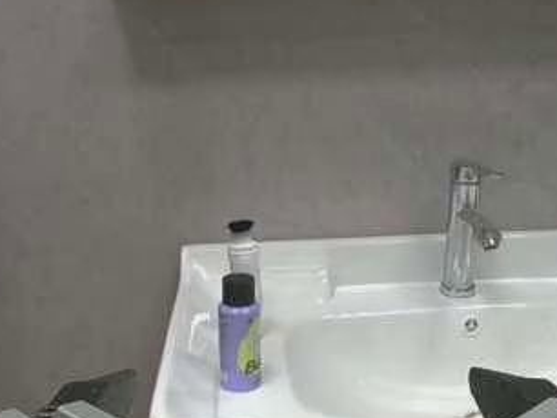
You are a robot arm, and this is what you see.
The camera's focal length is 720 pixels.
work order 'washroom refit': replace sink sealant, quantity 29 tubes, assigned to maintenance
Need depth of point <148, 126> from the camera.
approx. 1.023m
From where this photo was taken, how far away is the basin at <501, 355>?
approx. 0.983m
Given 2m, is the tap at <465, 229> nearer the camera than that? Return a boolean.
true
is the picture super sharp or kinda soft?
it's a bit soft and low-res, though you can still make things out.
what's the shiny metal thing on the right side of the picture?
a chrome faucet
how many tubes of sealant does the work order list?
the work order lists 29 tubes of sealant.
Can you estimate how far the basin at <501, 355> is from the tap at <465, 229>?
approx. 0.179m
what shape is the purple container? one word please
cylindrical
